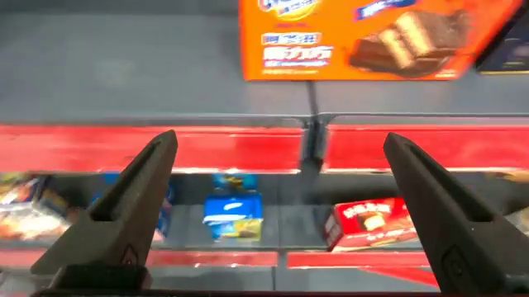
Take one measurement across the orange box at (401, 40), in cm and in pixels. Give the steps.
Actual span ≈ 18.7 cm
Opposite edges: (240, 40), (489, 40)
Span in the image = 489 - 240 = 249 px
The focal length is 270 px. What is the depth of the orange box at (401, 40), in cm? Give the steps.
Distance = focal length * actual span / span in the image = 270 * 18.7 / 249 = 20.3 cm
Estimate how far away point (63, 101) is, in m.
0.220
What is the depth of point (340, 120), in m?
0.212
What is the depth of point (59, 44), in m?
0.258
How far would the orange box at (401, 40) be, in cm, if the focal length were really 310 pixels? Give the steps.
Distance = focal length * actual span / span in the image = 310 * 18.7 / 249 = 23.3 cm
